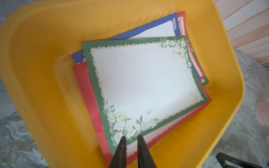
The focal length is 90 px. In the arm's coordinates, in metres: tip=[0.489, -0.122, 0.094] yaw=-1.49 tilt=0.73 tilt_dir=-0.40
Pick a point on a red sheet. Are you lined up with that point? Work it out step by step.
Red sheet: pixel (87, 92)
Spot straight below the gripper: (117, 125)
Error right in the image ≈ -0.047 m
Error up in the image ≈ 0.047 m
Image right, in the arm's axes = (cos(yaw), sin(yaw)) = (cos(-1.49), sin(-1.49)) = (0.081, -0.997)
Image up, in the arm's axes = (-sin(yaw), cos(yaw)) = (0.997, 0.081)
Move = error right · image right + error up · image up = -0.047 · (0.081, -0.997) + 0.047 · (0.997, 0.081) = (0.043, 0.051) m
Goal = tip + move = (0.489, -0.122) + (0.043, 0.051) = (0.532, -0.071) m
Length of the move = √(0.043² + 0.051²) = 0.067 m
Lined up (within 0.02 m)? 0.067 ≥ 0.02, so no
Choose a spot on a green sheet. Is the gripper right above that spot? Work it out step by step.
Green sheet: pixel (145, 81)
Spot straight below the gripper: (117, 125)
Error right in the image ≈ 0.053 m
Error up in the image ≈ 0.070 m
Image right, in the arm's axes = (cos(yaw), sin(yaw)) = (cos(-1.49), sin(-1.49)) = (0.081, -0.997)
Image up, in the arm's axes = (-sin(yaw), cos(yaw)) = (0.997, 0.081)
Move = error right · image right + error up · image up = 0.053 · (0.081, -0.997) + 0.070 · (0.997, 0.081) = (0.074, -0.047) m
Goal = tip + move = (0.489, -0.122) + (0.074, -0.047) = (0.563, -0.169) m
Length of the move = √(0.074² + (-0.047)²) = 0.088 m
Lined up (within 0.02 m)? 0.088 ≥ 0.02, so no
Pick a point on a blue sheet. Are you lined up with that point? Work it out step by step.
Blue sheet: pixel (145, 27)
Spot straight below the gripper: (117, 125)
Error right in the image ≈ 0.050 m
Error up in the image ≈ 0.171 m
Image right, in the arm's axes = (cos(yaw), sin(yaw)) = (cos(-1.49), sin(-1.49)) = (0.081, -0.997)
Image up, in the arm's axes = (-sin(yaw), cos(yaw)) = (0.997, 0.081)
Move = error right · image right + error up · image up = 0.050 · (0.081, -0.997) + 0.171 · (0.997, 0.081) = (0.175, -0.036) m
Goal = tip + move = (0.489, -0.122) + (0.175, -0.036) = (0.664, -0.158) m
Length of the move = √(0.175² + (-0.036)²) = 0.179 m
Lined up (within 0.02 m)? 0.179 ≥ 0.02, so no
